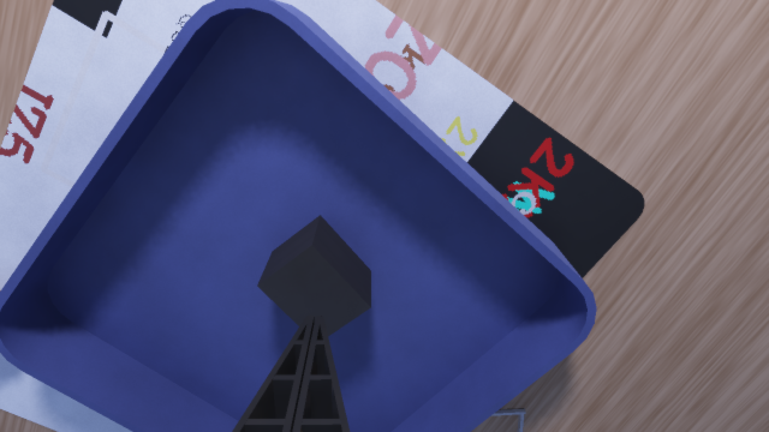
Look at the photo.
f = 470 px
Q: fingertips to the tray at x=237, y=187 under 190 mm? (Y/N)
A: Y
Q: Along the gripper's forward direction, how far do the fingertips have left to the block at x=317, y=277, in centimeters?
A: Close to 2.2 cm.
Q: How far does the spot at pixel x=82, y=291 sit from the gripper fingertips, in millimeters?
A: Distance is 144 mm.
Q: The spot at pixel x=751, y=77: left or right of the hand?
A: My answer: right.
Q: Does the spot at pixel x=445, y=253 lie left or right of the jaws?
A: Right.
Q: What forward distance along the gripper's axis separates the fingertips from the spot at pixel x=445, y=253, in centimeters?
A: 5.5 cm from the fingertips.
